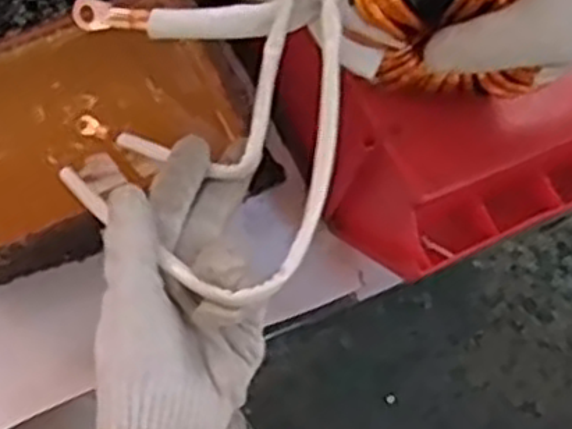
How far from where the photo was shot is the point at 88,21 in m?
0.521

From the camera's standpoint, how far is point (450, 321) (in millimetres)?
1447

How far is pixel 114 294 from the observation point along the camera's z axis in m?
0.417

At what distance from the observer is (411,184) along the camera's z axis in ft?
1.664

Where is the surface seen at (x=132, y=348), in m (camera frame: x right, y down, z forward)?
(-0.070, 0.062, 0.410)

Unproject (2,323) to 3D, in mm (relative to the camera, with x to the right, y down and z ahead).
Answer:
(-177, 68, 550)

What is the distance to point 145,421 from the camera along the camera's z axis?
0.403m

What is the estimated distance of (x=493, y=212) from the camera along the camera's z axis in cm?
54.3

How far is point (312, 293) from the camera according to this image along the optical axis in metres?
0.591

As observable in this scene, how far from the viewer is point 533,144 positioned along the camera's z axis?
53.7 cm

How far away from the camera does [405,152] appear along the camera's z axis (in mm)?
511

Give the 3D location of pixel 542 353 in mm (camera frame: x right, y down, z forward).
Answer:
(377, 210, 1442)
